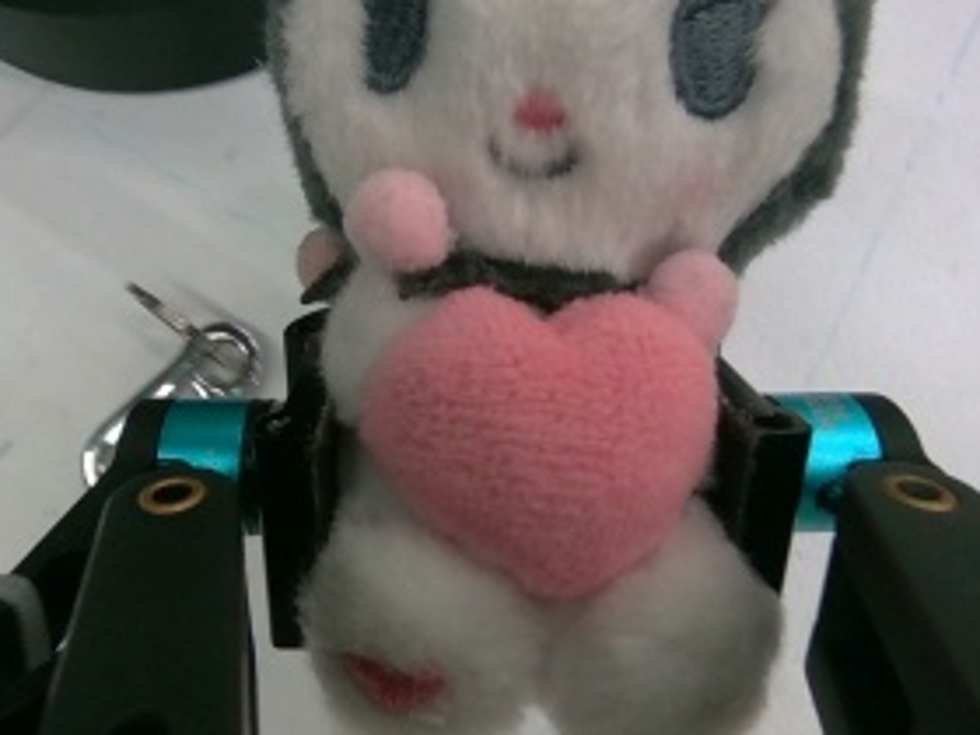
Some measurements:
3 inches wide hole, the pink heart pass or not
Format: JSON
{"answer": true}
How far apart, point to point, are the small plush toy at [568, 82] and the pink heart at [537, 428] (inches)? Format: JSON
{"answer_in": 1.2}
